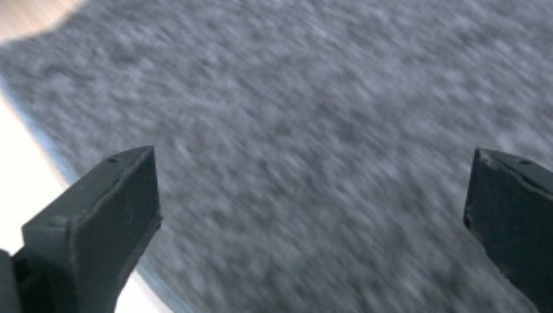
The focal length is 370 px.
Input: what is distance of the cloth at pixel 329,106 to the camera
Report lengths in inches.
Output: Roughly 6.8 inches
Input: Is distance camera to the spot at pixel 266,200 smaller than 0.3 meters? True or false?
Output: True
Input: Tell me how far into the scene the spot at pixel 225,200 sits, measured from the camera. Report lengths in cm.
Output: Roughly 15.3 centimeters
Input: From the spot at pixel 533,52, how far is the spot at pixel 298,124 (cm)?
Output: Roughly 12.3 centimeters
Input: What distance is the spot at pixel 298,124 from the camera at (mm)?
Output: Roughly 169 millimeters
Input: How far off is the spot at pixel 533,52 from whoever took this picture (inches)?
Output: Roughly 7.1 inches
